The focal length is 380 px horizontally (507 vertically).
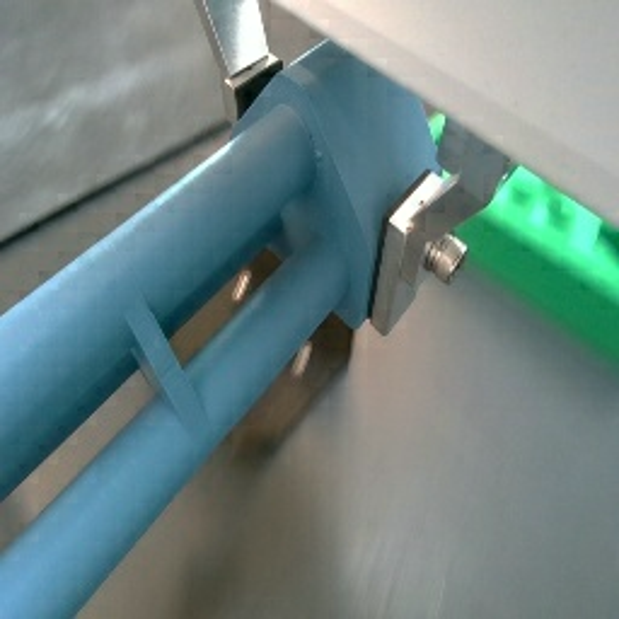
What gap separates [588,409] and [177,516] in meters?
0.294

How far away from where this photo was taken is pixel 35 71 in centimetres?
37.5

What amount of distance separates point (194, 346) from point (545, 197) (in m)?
0.306

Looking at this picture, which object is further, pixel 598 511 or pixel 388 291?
pixel 598 511

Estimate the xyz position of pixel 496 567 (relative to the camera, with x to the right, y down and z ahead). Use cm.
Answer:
(11.5, 11.5, 22.2)

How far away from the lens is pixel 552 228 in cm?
31.9

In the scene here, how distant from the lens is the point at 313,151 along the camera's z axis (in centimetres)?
12.2

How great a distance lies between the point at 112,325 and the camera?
0.091 meters

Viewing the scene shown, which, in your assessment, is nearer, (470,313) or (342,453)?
(342,453)

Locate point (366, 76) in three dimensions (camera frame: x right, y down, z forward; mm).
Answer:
(21, -58, 125)

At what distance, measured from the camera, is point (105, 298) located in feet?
0.297

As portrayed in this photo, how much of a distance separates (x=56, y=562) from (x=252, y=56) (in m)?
0.142

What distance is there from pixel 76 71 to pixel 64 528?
1.364 ft

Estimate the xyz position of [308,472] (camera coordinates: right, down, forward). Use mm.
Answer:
(4, 81, 251)

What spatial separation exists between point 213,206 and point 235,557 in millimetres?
179

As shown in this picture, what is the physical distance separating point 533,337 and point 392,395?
128 mm

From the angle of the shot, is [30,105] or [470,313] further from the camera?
[30,105]

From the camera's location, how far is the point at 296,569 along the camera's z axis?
0.221 meters

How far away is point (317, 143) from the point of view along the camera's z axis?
12.0 cm

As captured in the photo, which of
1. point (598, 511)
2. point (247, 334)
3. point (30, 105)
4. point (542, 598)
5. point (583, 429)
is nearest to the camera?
point (247, 334)

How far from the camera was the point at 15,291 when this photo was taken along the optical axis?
0.330m

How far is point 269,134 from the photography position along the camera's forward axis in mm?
116

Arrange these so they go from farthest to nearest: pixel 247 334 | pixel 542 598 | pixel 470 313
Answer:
1. pixel 470 313
2. pixel 542 598
3. pixel 247 334
